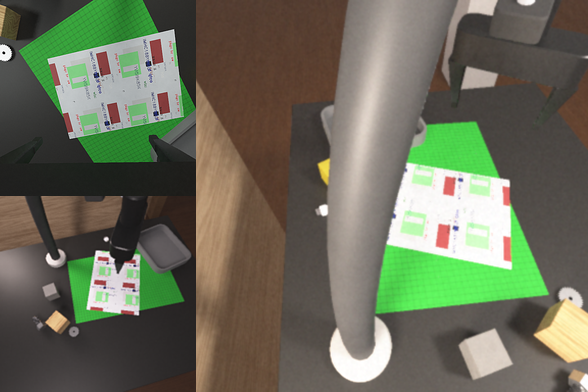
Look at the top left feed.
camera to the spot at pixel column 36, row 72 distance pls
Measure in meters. 0.376 meters
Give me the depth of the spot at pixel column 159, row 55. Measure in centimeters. 36.1 centimeters
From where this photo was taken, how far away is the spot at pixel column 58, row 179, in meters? 0.065 meters
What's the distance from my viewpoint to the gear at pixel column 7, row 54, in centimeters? 36.2 centimeters
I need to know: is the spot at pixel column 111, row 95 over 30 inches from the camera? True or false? false
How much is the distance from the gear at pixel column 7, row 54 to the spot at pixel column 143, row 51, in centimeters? 31.6 centimeters
